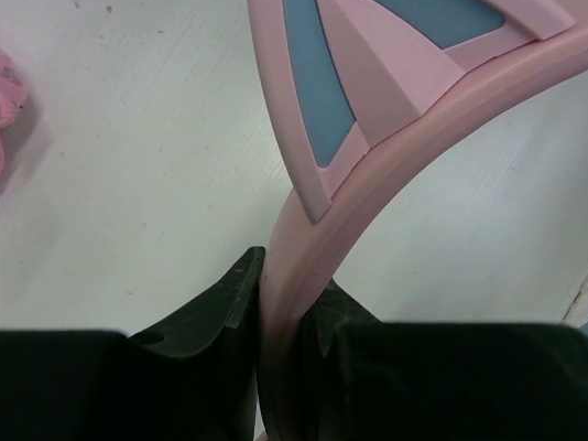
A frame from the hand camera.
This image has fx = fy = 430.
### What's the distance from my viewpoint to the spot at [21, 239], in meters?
0.361 m.

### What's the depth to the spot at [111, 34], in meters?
0.358 m.

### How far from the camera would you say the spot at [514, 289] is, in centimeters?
38.8 cm.

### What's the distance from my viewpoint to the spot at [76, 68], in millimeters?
358 mm.

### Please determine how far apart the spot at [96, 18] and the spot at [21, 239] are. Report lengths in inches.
7.7 in.

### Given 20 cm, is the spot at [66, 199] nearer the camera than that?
Nope.

